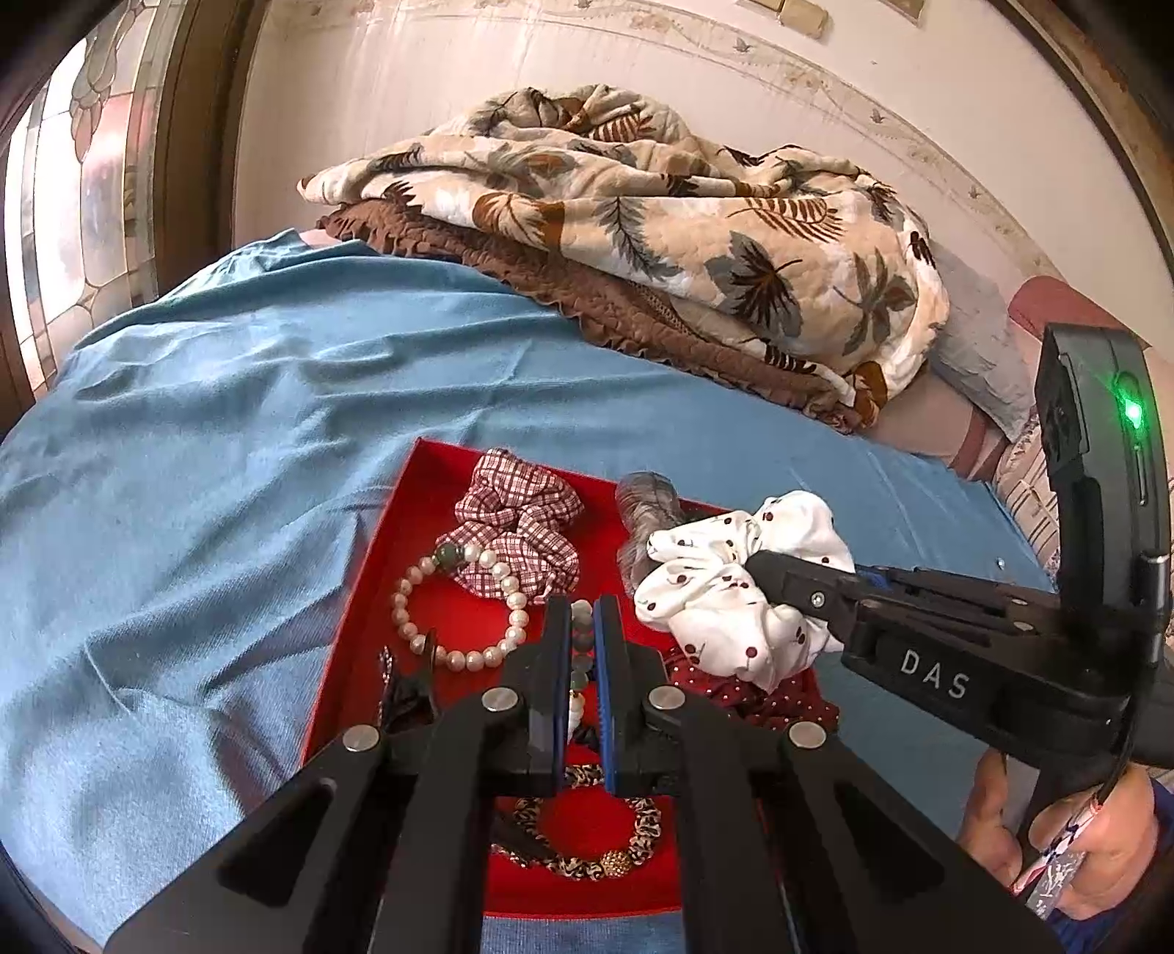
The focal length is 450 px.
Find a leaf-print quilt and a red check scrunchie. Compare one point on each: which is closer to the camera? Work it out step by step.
Leaf-print quilt: pixel (784, 253), depth: about 44.7 cm
Red check scrunchie: pixel (515, 508), depth: about 24.5 cm
Comparison: 24.5 < 44.7
Closer to the camera: red check scrunchie
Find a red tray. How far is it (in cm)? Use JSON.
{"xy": [588, 823], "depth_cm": 15.2}
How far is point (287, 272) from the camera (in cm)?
38.5
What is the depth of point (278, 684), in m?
0.15
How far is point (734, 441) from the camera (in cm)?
44.1
